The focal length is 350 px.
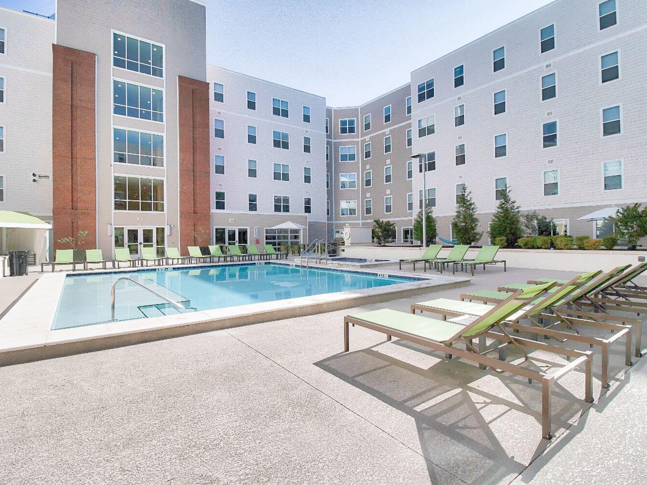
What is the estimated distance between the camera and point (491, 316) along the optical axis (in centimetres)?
321

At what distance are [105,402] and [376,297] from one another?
17.3ft

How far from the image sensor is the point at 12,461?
2.24 meters

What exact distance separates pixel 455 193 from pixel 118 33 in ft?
74.0

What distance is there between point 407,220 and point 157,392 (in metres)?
26.1

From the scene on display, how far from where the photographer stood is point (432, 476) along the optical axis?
2.00m

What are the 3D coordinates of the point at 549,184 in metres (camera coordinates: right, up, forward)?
(11.83, 3.06, 18.05)

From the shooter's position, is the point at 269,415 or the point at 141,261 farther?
the point at 141,261

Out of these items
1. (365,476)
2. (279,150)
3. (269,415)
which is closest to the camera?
(365,476)

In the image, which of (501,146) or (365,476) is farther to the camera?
(501,146)

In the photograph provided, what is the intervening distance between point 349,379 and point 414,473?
1.44m

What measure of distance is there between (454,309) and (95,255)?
1750cm

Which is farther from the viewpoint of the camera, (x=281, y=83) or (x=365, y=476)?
(x=281, y=83)

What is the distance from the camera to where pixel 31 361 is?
4.18 meters

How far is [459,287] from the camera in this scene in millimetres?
9280

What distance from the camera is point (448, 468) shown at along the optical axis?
2.07 meters

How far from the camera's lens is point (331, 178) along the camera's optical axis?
111 ft

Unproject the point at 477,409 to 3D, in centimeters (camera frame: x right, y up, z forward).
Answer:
(123, -134, 278)

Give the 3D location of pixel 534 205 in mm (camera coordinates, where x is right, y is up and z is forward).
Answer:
(11301, 1995, 18531)

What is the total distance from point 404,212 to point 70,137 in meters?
22.5

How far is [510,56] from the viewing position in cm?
1992

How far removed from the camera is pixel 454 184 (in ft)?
74.3

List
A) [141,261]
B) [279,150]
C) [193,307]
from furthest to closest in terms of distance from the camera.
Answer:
[279,150] → [141,261] → [193,307]
